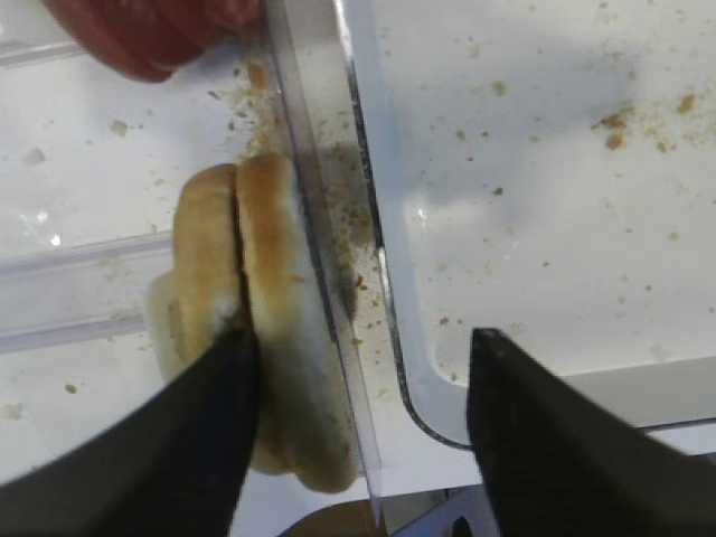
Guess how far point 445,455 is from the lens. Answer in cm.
Around 23.4 centimeters.
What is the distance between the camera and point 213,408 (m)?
0.090 meters or so.
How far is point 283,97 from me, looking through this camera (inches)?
Depth: 7.2 inches.
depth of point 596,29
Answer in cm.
The camera is 17.3 centimeters from point 596,29.
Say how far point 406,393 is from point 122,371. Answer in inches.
~4.5 inches
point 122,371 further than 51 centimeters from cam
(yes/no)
No.
